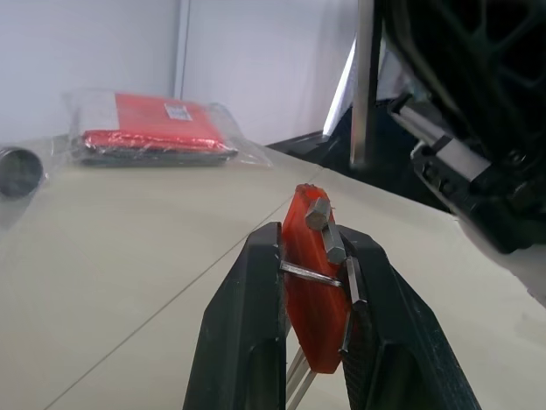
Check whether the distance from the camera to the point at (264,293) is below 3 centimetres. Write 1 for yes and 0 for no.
0
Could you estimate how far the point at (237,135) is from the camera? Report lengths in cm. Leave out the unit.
68.2
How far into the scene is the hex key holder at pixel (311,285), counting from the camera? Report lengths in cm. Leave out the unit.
7.7
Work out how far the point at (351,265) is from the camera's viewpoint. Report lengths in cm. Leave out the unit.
7.2
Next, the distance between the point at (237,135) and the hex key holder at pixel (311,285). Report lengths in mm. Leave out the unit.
630
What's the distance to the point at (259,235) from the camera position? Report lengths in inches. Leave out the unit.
3.3
